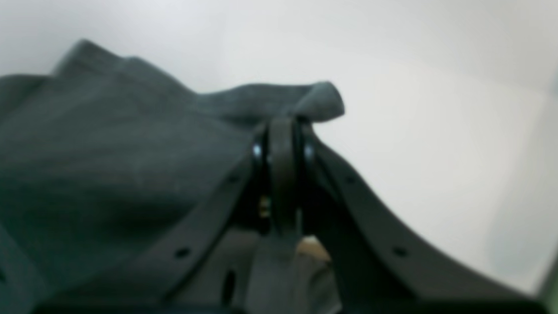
(1) Please tell me the depth of the point at column 7, row 52 as seen from the camera. Roughly is fine.
Solution: 168mm
(2) What's the range from the camera to the point at column 426, row 142? Roughly is fine.
Solution: 213mm
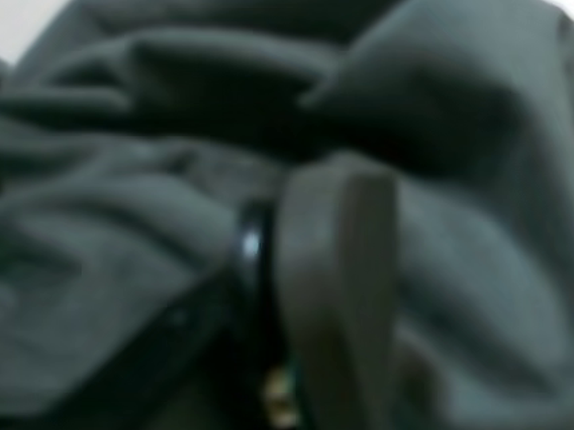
(3) Please tell me the depth of the point at column 256, row 329 as seen from the camera. Roughly is fine.
Solution: 90mm
(4) What's the range from the camera to the point at column 264, row 381? Roughly is fine.
Solution: 92mm
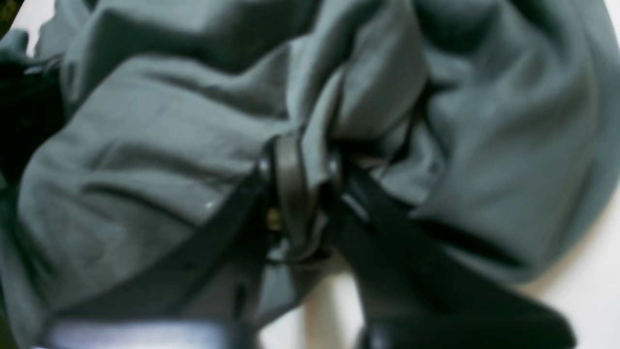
(5) Please tell me the depth of the point at column 486, row 298 as seen from the camera. Roughly is fine.
Solution: 50mm
(6) What's the range from the camera to the point at column 472, row 288? Roughly is fine.
Solution: 52mm
